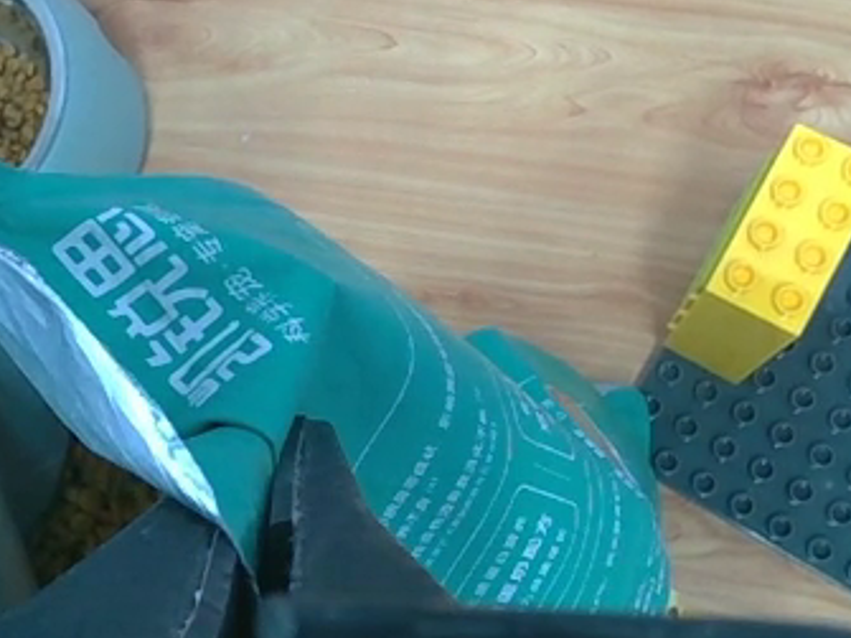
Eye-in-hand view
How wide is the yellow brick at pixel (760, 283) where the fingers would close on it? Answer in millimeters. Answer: 36 mm.
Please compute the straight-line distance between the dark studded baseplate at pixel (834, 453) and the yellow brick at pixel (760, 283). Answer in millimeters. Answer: 116 mm.
